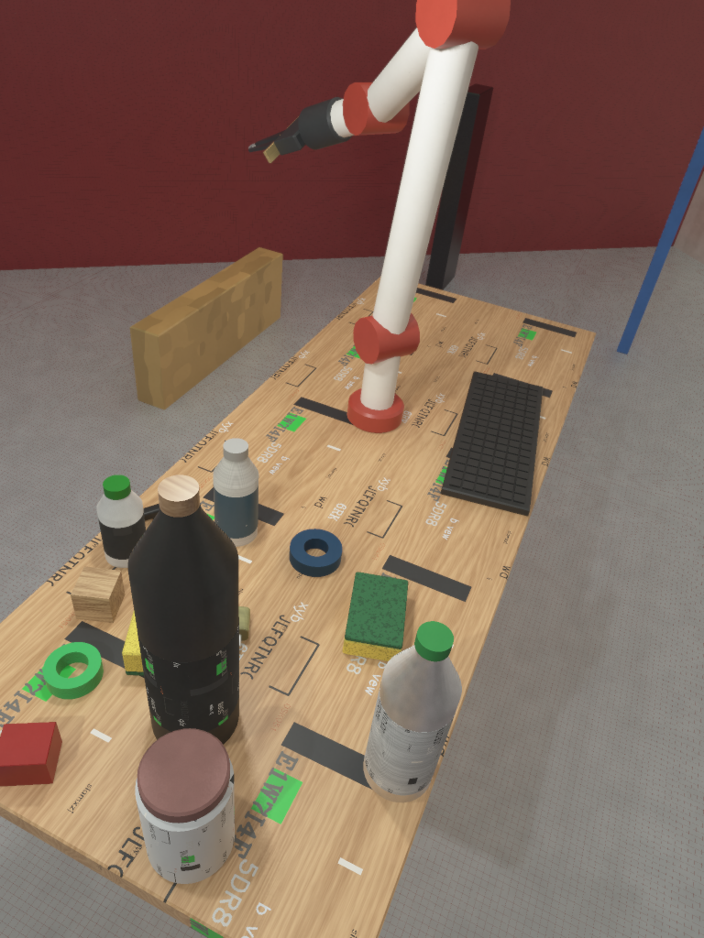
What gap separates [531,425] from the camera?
1155 millimetres

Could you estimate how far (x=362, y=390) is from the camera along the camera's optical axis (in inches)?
43.84

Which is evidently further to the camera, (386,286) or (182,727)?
(386,286)

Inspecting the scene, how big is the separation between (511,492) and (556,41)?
2.75 m

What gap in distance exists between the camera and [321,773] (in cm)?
67.5

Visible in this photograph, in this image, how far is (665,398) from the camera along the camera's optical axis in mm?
2550

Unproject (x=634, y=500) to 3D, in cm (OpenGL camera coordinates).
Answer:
(84.6, -9.5, -206.3)

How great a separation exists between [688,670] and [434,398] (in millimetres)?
946

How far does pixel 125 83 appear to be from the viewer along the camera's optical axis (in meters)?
2.54

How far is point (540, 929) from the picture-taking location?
115.3cm

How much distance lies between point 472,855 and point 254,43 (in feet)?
8.92

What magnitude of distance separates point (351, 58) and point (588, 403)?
1.65 metres

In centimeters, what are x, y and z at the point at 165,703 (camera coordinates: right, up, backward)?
(-16.8, -21.1, -62.1)

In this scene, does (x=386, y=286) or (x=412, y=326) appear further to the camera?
(x=412, y=326)

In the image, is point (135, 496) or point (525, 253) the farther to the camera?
point (525, 253)

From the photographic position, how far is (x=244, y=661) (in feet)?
2.51

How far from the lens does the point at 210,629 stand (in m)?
0.56
